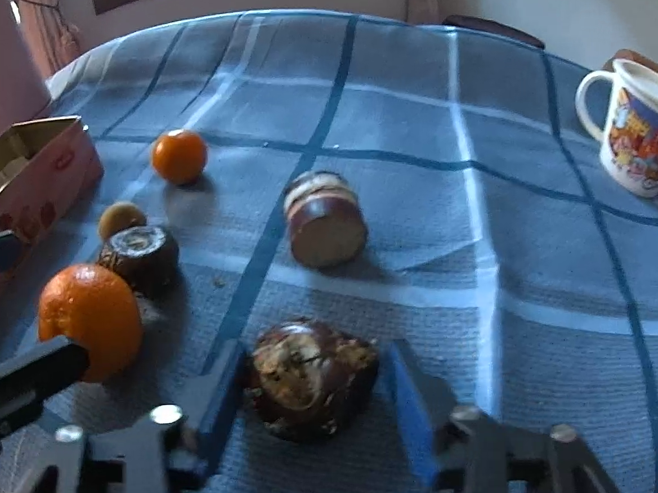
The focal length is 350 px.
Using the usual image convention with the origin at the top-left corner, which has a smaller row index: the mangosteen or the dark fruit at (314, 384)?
the mangosteen
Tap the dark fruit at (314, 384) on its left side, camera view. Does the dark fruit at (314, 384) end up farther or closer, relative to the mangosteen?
farther
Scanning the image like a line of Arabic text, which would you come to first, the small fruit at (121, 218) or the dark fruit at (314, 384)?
the dark fruit
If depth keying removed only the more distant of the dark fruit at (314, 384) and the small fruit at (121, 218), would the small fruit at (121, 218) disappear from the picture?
yes
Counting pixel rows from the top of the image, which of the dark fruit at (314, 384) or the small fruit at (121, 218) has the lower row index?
the small fruit
